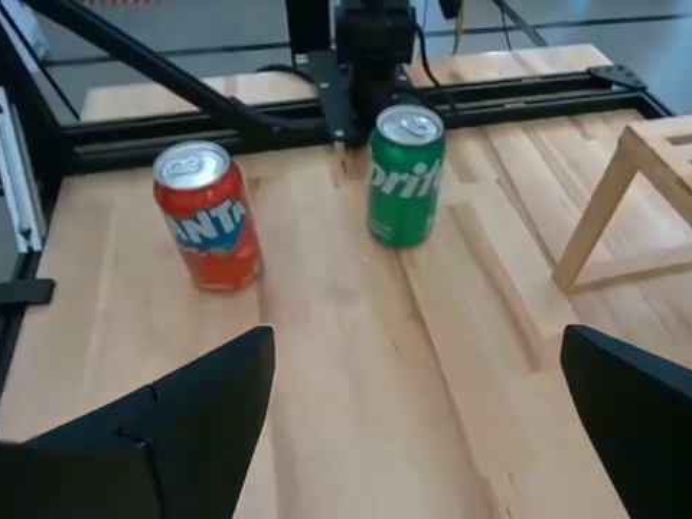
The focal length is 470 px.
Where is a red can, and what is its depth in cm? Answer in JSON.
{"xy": [199, 188], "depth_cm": 33.1}
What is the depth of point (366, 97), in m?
0.538
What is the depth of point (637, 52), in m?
2.618
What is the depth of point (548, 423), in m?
0.352
